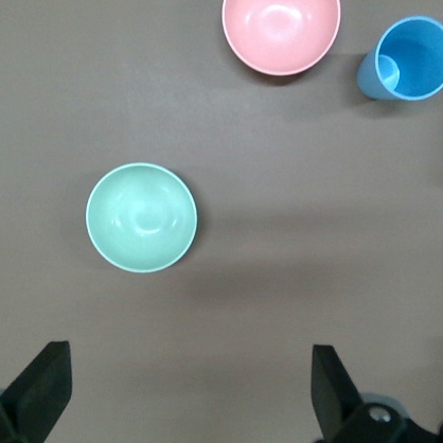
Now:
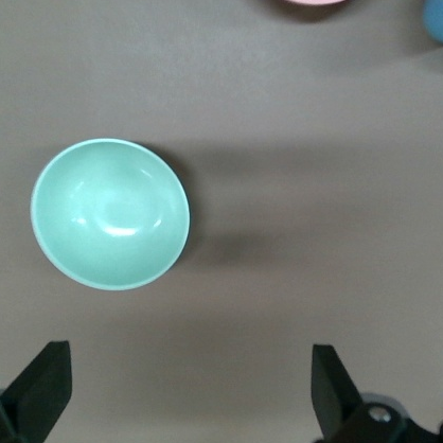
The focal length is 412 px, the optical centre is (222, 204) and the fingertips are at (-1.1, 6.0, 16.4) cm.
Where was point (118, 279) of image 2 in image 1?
[144, 264]
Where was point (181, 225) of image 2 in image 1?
[191, 225]
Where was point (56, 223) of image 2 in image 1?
[101, 224]
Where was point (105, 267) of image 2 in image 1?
[134, 256]
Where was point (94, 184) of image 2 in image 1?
[128, 197]
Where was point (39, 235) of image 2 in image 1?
[89, 232]
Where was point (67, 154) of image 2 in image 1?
[112, 174]
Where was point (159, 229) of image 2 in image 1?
[174, 228]
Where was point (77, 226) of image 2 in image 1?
[115, 227]
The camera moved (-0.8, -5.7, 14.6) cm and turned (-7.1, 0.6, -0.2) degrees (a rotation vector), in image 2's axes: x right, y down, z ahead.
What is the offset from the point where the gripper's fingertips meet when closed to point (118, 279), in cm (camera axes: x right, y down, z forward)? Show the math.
Same point in image 1: (144, 264)
Lens distortion: small
Without the rotation = (144, 264) rotated by (7.1, -0.6, 0.2) degrees = (140, 212)
Disparity in y = 212 - 279 = -67 px
Pixels from centre = 212 - 204 = 8 px
Depth = (focal length * move down - pixels from centre * move ahead) / disparity = (412 * (-5.7) - 8 * 14.6) / (-67) = (-2348.4 - 116.8) / (-67) = -2465.2 / (-67) = 36.8 cm
Right of the camera = (x - centre x) * depth / focal length = (118 - 222) * 36.8 / 412 = -9.3 cm
Down from the camera = (y - centre y) * depth / focal length = (279 - 204) * 36.8 / 412 = 6.7 cm
Offset = (right, down, depth) - fingertips = (-9.3, 6.7, 36.8) - (-1.1, 6.0, 16.4) = (-8.2, 0.7, 20.4) cm
Is that point where the fingertips would close? no
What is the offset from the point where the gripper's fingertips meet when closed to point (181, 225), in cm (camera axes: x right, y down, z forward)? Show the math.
Same point in image 1: (191, 225)
Lens distortion: small
Without the rotation = (191, 225) rotated by (7.1, -0.6, 0.2) degrees = (187, 174)
Disparity in y = 174 - 225 = -51 px
Pixels from centre = 174 - 204 = -30 px
Depth = (focal length * move down - pixels from centre * move ahead) / disparity = (412 * (-5.7) - (-30) * 14.6) / (-51) = (-2348.4 - (-438)) / (-51) = -1910.4 / (-51) = 37.5 cm
Right of the camera = (x - centre x) * depth / focal length = (181 - 222) * 37.5 / 412 = -3.7 cm
Down from the camera = (y - centre y) * depth / focal length = (225 - 204) * 37.5 / 412 = 1.9 cm
Offset = (right, down, depth) - fingertips = (-3.7, 1.9, 37.5) - (-1.1, 6.0, 16.4) = (-2.6, -4.1, 21.1) cm
Is that point where the fingertips would close? no
